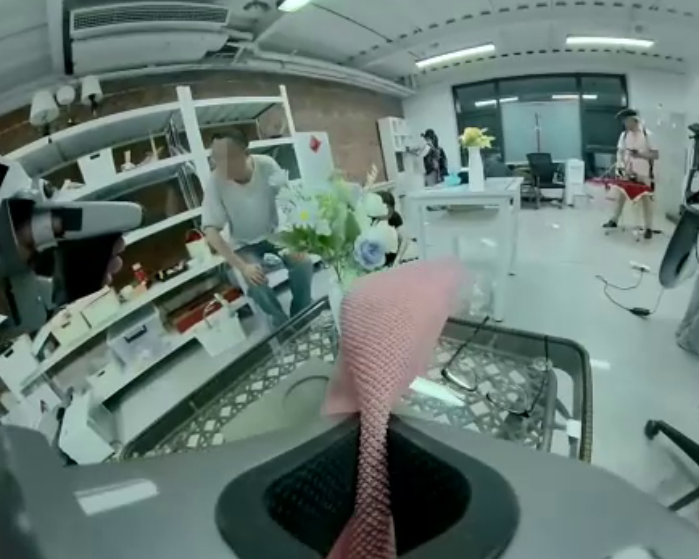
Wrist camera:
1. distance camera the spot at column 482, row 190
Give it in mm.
Around 1113 mm.
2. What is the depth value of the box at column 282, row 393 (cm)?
Around 33.4 cm.
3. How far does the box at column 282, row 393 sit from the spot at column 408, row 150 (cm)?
Around 543.6 cm.
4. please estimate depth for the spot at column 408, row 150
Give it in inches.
Around 186.3 in.
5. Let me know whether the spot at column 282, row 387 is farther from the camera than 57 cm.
No.
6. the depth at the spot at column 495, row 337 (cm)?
Around 38.9 cm.
